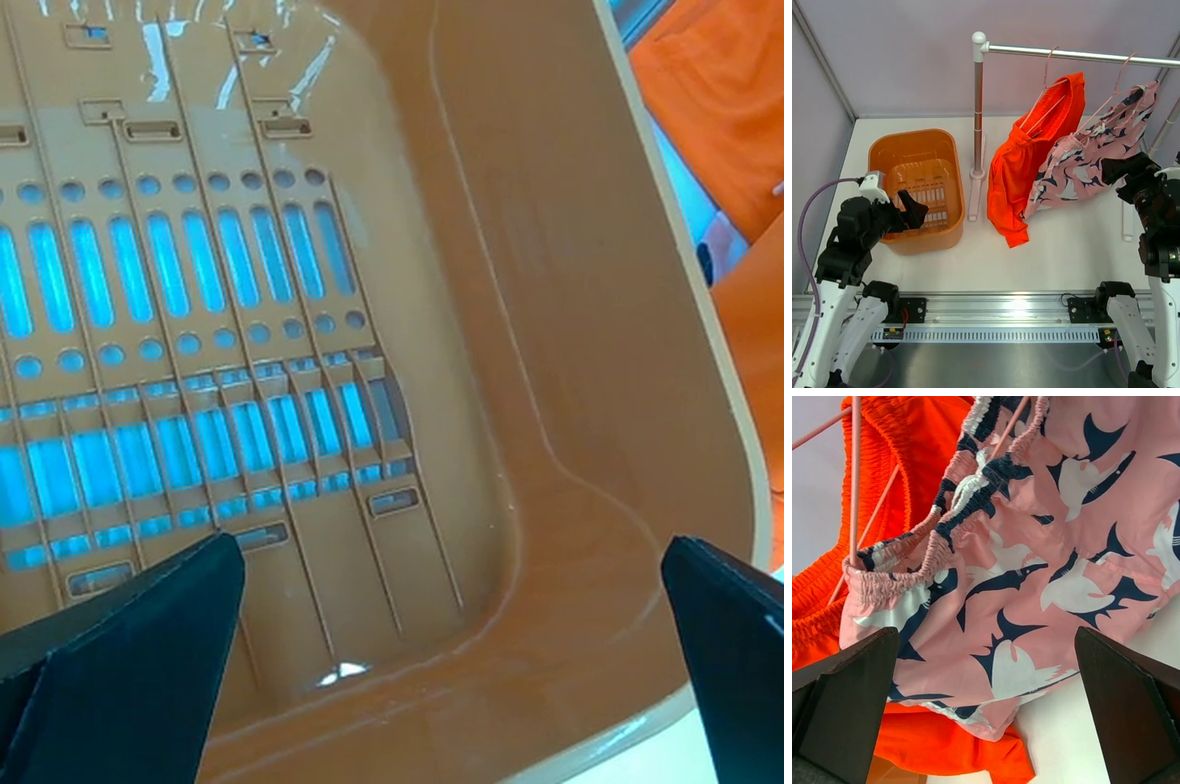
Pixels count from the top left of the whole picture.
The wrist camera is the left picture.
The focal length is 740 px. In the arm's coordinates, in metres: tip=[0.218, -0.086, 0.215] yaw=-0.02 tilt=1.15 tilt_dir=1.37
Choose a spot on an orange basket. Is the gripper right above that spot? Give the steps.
Orange basket: at (577, 358)
Where the gripper would land: (289, 602)
Offset right in the picture ≈ 0.097 m
Offset up in the picture ≈ 0.099 m
Picture right, in the arm's axes = (cos(yaw), sin(yaw)) = (cos(-0.02), sin(-0.02)) = (1.000, -0.020)
Picture up, in the arm's axes = (-sin(yaw), cos(yaw)) = (0.020, 1.000)
Move = offset right * picture right + offset up * picture up = 0.097 * (1.000, -0.020) + 0.099 * (0.020, 1.000) = (0.099, 0.097) m
New position = tip + move = (0.218, -0.086) + (0.099, 0.097) = (0.317, 0.011) m
Distance to move = sqrt(0.099^2 + 0.097^2) = 0.139 m
Lined up (within 0.02 m)? 0.139 >= 0.02, so no
